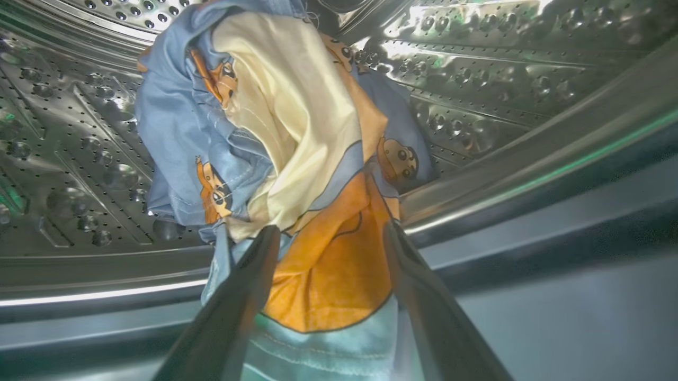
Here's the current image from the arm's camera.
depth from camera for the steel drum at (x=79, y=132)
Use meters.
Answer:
0.226 m
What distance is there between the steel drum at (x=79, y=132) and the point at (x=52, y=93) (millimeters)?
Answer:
44 mm
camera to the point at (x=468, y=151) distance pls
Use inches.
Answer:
8.6 in
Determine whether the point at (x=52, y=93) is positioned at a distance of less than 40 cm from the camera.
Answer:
yes
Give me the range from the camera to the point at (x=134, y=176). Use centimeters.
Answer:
23.9 cm
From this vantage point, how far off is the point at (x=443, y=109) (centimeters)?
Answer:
23.7 cm
